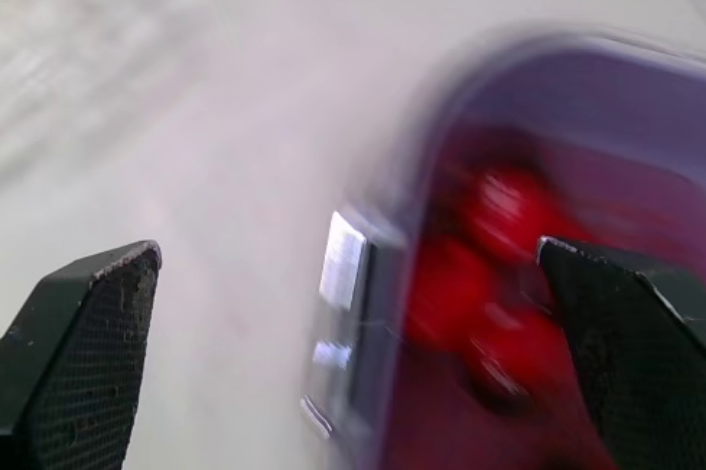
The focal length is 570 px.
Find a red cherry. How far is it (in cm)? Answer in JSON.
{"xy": [510, 209], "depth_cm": 14.7}
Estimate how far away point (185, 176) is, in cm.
18.0
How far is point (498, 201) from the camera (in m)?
0.15
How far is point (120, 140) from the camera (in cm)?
17.9
